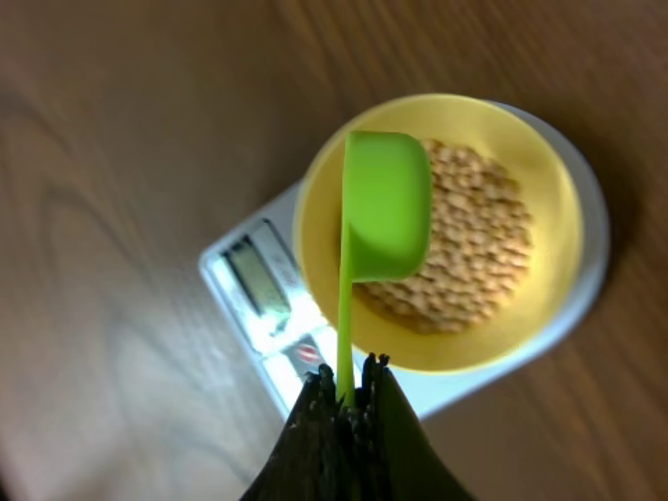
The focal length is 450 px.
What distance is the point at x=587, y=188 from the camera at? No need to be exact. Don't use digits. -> Nine inches.
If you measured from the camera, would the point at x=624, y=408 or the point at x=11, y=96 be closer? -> The point at x=624, y=408.
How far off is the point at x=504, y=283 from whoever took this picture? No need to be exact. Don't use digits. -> Nine inches.
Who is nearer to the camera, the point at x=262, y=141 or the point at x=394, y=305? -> The point at x=394, y=305.
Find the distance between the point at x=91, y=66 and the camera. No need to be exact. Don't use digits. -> Thirteen inches.
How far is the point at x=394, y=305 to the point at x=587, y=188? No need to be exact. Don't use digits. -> Four inches.
